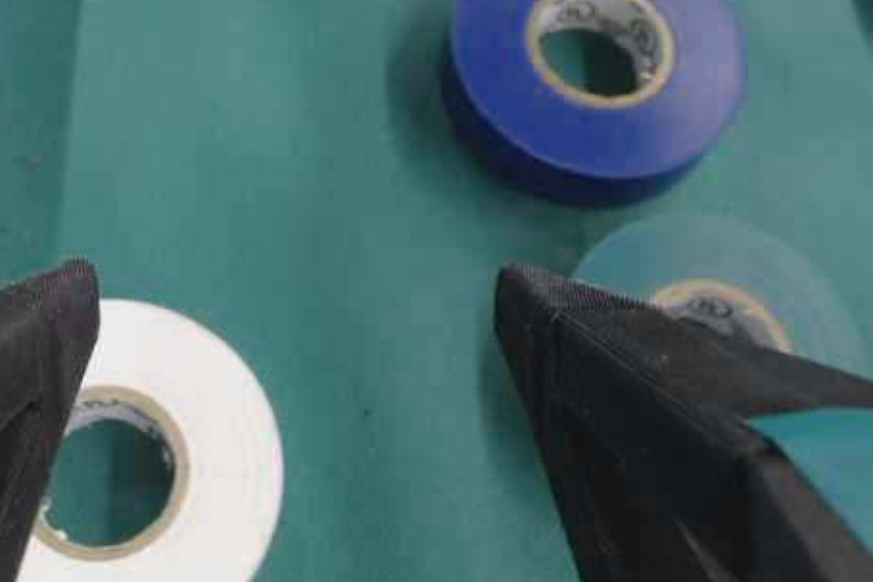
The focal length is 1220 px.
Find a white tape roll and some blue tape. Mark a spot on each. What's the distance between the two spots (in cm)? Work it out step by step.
White tape roll: pixel (165, 377), depth ≈ 26.2 cm
Blue tape: pixel (657, 252), depth ≈ 28.2 cm
Difference across the image ≈ 11.5 cm
Depth difference = 28.2 − 26.2 = 2.0 cm
Straight-line distance = √(difference across the image² + depth difference²) = √(11.5² + 2.0²) = 11.7 cm
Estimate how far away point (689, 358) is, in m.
0.117
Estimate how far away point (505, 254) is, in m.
0.298
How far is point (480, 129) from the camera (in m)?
0.298
